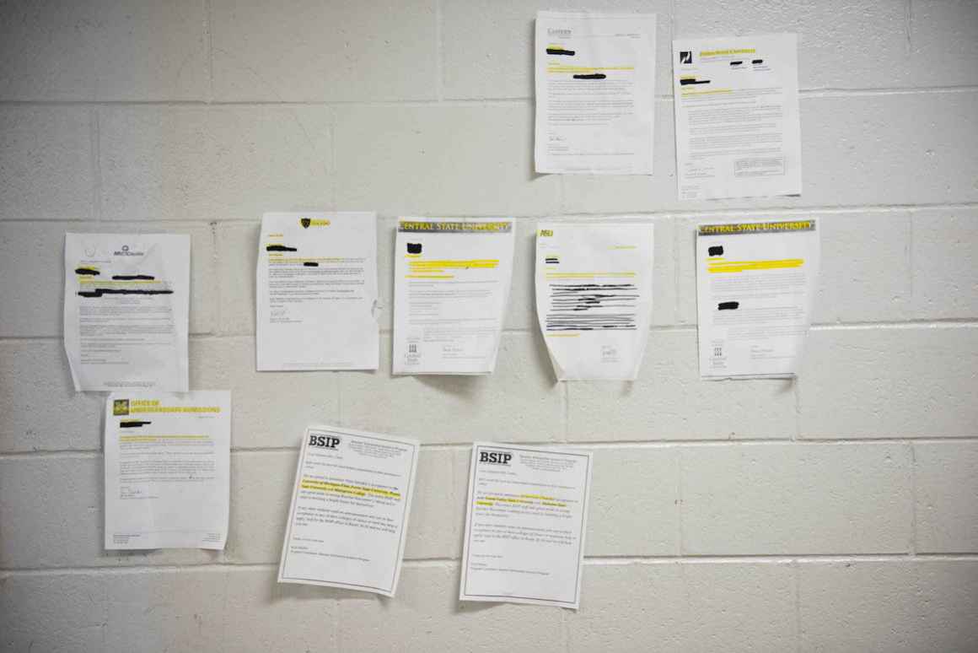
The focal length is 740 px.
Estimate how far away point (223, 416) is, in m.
1.311
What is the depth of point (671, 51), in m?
1.311
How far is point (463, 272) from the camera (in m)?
1.307
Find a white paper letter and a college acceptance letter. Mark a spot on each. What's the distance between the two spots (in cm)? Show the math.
White paper letter: pixel (525, 525), depth ~ 131.7 cm
College acceptance letter: pixel (127, 311), depth ~ 130.5 cm
Gap in the image plane ~ 79.7 cm
Depth gap = 131.7 - 130.5 = 1.2 cm
Distance = sqrt(gap in the image plane**2 + depth gap**2) = sqrt(79.7**2 + 1.2**2) = 79.7 cm
